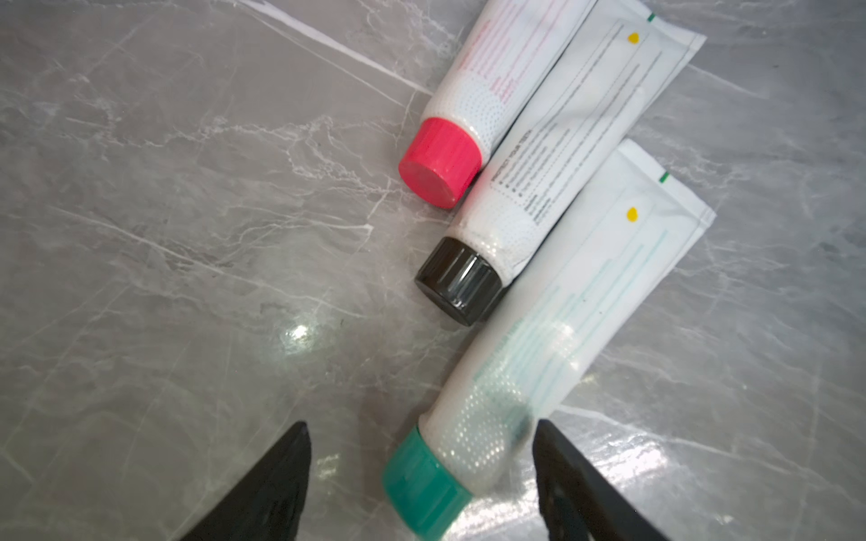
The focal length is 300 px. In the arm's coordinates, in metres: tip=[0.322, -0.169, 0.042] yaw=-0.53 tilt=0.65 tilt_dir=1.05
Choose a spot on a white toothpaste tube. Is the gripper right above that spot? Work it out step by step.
White toothpaste tube: pixel (636, 218)
Going straight down, the gripper lands at: (426, 430)
Offset right in the image: about 0.083 m
Offset up in the image: about 0.070 m
Image right, in the arm's axes = (cos(yaw), sin(yaw)) = (cos(-0.53), sin(-0.53)) = (0.863, -0.506)
Image up, in the arm's axes = (-sin(yaw), cos(yaw)) = (0.506, 0.863)
Move = offset right * image right + offset up * image up = 0.083 * (0.863, -0.506) + 0.070 * (0.506, 0.863) = (0.107, 0.018) m
New position = tip + move = (0.322, -0.169) + (0.107, 0.018) = (0.429, -0.151) m
Distance to move = sqrt(0.107^2 + 0.018^2) = 0.109 m
Lined up (within 0.02 m)? 0.109 >= 0.02, so no
